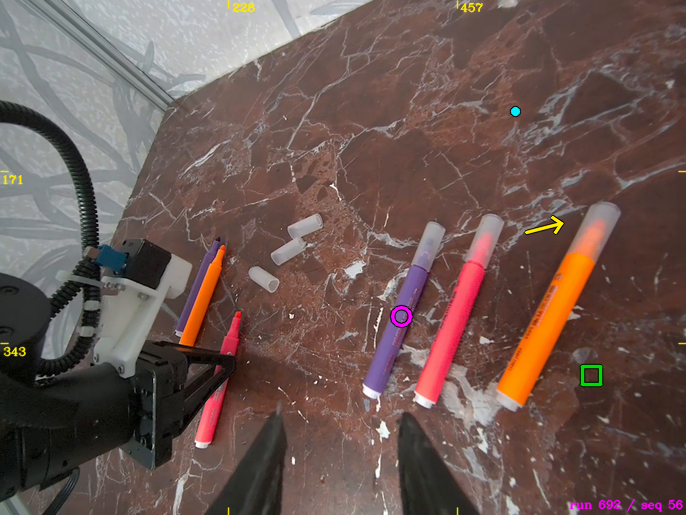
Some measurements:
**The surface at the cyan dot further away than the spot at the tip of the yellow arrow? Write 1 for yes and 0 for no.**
1

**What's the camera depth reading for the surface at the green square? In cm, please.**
~17.1 centimetres

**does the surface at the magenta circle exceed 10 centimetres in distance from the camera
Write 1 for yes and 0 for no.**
1

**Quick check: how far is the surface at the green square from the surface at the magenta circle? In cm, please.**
~11.5 centimetres

